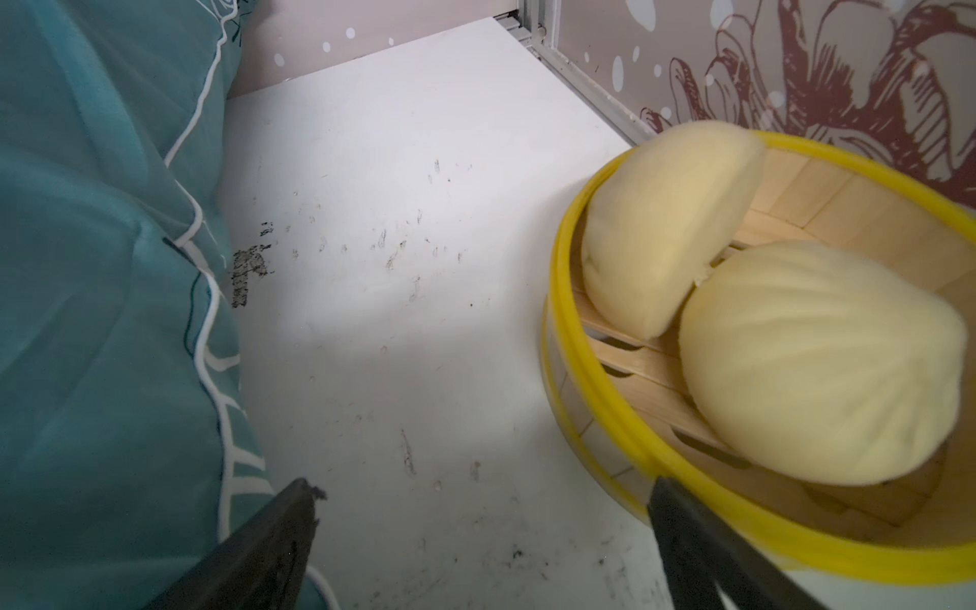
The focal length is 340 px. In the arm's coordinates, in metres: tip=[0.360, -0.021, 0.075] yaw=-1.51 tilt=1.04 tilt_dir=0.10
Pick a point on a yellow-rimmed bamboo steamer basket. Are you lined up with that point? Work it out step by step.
Yellow-rimmed bamboo steamer basket: at (558, 264)
Where the gripper would land, going straight down: (496, 513)
Error right in the picture ~ 0.029 m
Error up in the picture ~ 0.076 m
Picture right, in the arm's axes = (cos(yaw), sin(yaw)) = (cos(-1.51), sin(-1.51)) = (0.061, -0.998)
Picture up, in the arm's axes = (-sin(yaw), cos(yaw)) = (0.998, 0.061)
Move = error right * picture right + error up * picture up = 0.029 * (0.061, -0.998) + 0.076 * (0.998, 0.061) = (0.078, -0.024) m
Goal = tip + move = (0.360, -0.021) + (0.078, -0.024) = (0.438, -0.045) m
Length of the move = sqrt(0.078**2 + (-0.024)**2) = 0.082 m
Lined up (within 0.02 m)? 0.082 >= 0.02, so no
